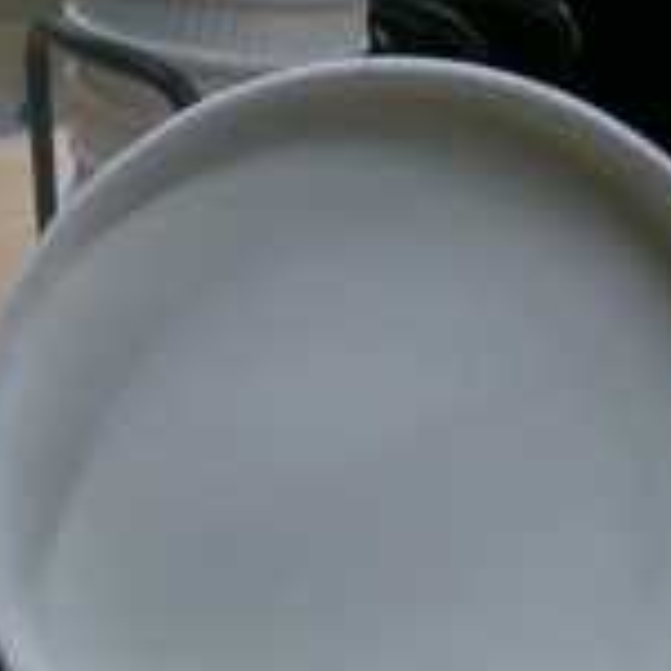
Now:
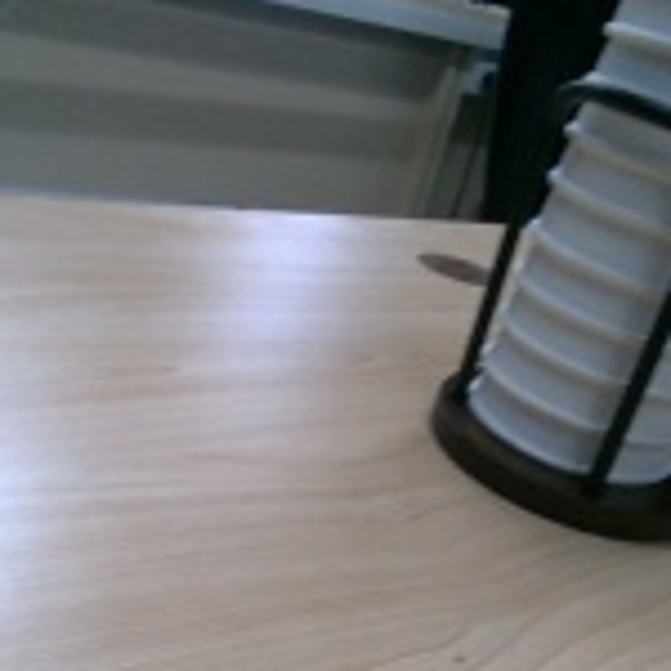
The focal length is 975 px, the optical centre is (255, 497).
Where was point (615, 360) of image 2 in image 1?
hidden
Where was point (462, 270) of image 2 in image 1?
hidden
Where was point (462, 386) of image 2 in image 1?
hidden
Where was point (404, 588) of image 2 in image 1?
out of view
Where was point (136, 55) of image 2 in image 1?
out of view
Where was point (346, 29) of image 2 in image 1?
out of view
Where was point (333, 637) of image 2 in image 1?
out of view
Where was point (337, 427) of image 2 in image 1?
out of view
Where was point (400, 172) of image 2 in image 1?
hidden
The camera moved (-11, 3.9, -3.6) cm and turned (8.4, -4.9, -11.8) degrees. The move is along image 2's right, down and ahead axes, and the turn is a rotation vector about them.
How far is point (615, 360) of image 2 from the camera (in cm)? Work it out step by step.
Same point in image 1: hidden, so can't triangulate
Estimated depth: about 31.2 cm
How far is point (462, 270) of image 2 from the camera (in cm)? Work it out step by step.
Same point in image 1: hidden, so can't triangulate
Estimated depth: about 56.3 cm
